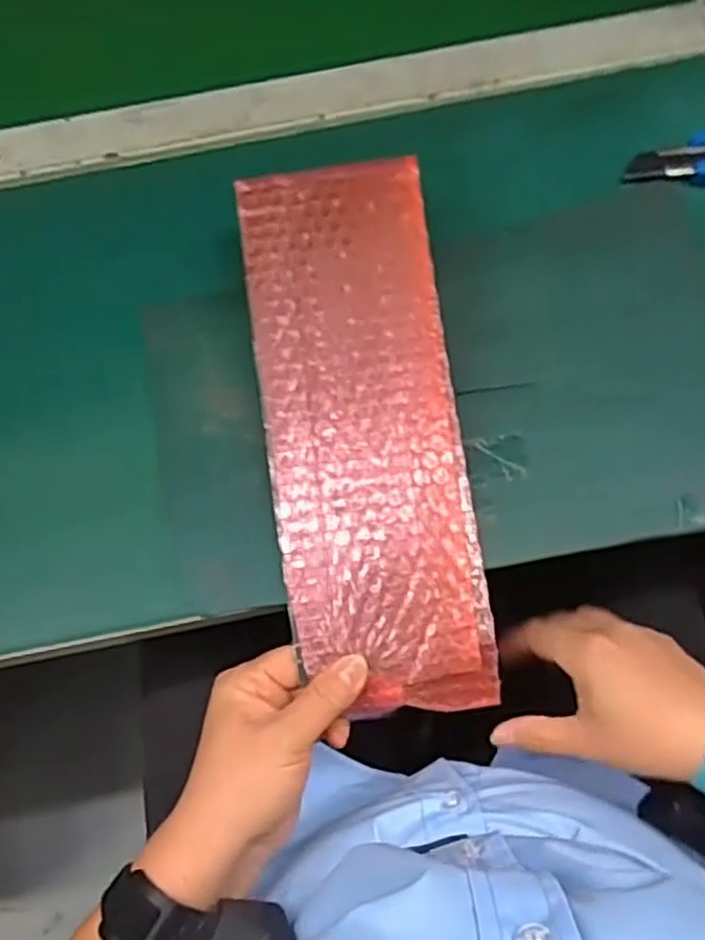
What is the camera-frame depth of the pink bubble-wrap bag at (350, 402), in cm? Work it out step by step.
Edge pixels: (318, 168), (407, 707)
Physical size parallel to the image plane ≈ 29.8 cm
Apparent size = √((407 - 318)² + (707 - 168)²) = 546 px
Focal length ≈ 770 px
Distance = focal length × physical size / apparent size = 770 × 29.8 / 546 = 42.0 cm
